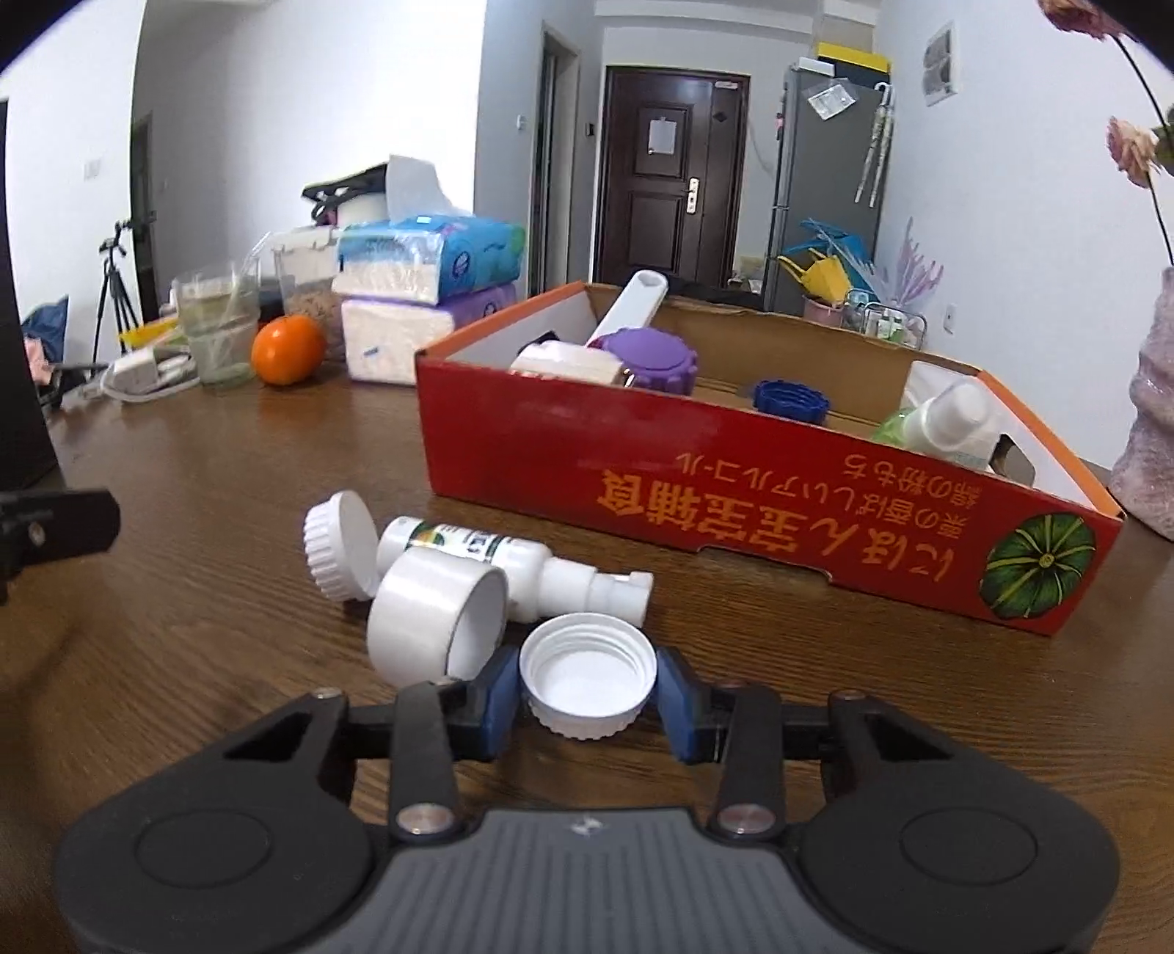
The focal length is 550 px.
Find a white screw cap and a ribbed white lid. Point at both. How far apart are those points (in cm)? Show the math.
White screw cap: pixel (587, 672), depth ≈ 14.5 cm
Ribbed white lid: pixel (338, 547), depth ≈ 17.1 cm
Offset across the image ≈ 9.0 cm
Depth offset = 17.1 − 14.5 = 2.6 cm
Total distance = √(offset across the image² + depth offset²) = √(9.0² + 2.6²) = 9.4 cm
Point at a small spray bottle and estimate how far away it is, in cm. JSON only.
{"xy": [946, 422], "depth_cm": 15.5}
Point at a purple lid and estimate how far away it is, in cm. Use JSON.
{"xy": [650, 360], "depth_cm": 25.8}
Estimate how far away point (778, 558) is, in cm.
21.9
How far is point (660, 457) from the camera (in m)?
0.21
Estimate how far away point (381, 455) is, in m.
0.29
